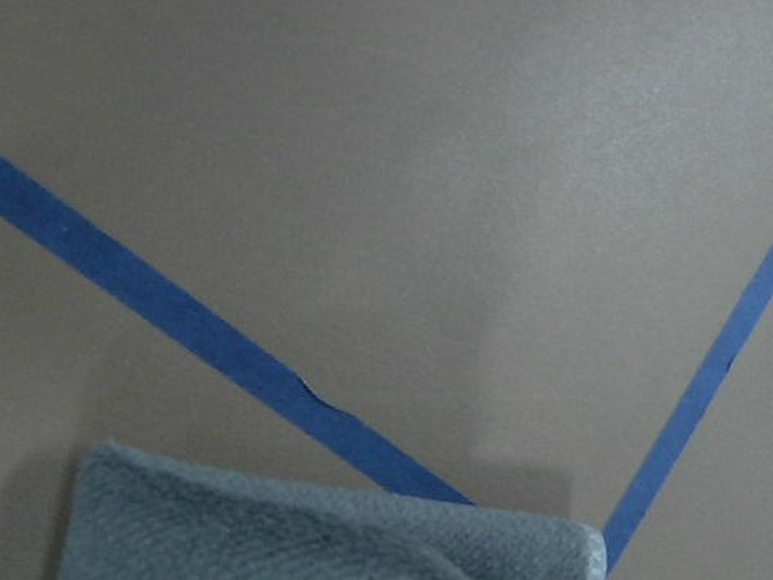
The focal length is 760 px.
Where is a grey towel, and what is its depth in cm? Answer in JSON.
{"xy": [187, 556], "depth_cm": 16.4}
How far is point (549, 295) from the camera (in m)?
0.211
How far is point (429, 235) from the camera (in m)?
0.197
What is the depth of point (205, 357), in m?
0.177
